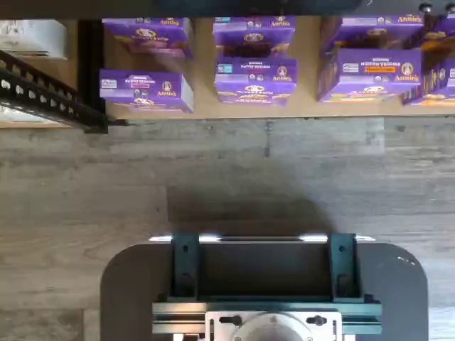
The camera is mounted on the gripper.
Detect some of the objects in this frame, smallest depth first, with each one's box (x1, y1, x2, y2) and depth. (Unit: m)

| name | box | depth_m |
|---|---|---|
| purple Annie's box | [318, 48, 421, 102] | 0.718 |
| purple Annie's box | [215, 58, 297, 106] | 0.728 |
| purple Annie's box | [100, 69, 193, 113] | 0.730 |
| purple Annie's box | [321, 14, 424, 53] | 0.735 |
| purple Annie's box | [213, 16, 295, 58] | 0.736 |
| purple Annie's box | [401, 59, 455, 106] | 0.768 |
| purple Annie's box | [409, 14, 455, 52] | 0.771 |
| purple Annie's box | [102, 18, 193, 58] | 0.776 |
| white box | [0, 20, 68, 59] | 0.788 |

